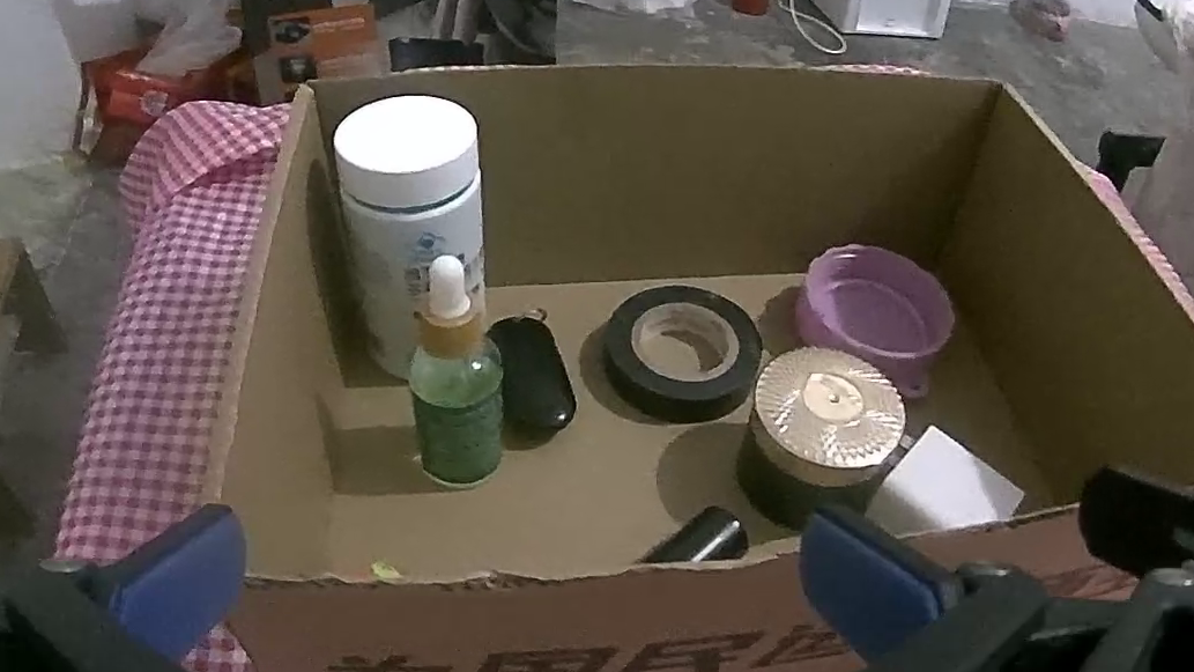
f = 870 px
Question: Which way should the white bottle at <409, 177> slide to reach the nearer side edge of the photo, left or right?
Answer: Left.

Question: Would rotating the camera to the left push the white bottle at <409, 177> further from the centre of view?
Answer: No.

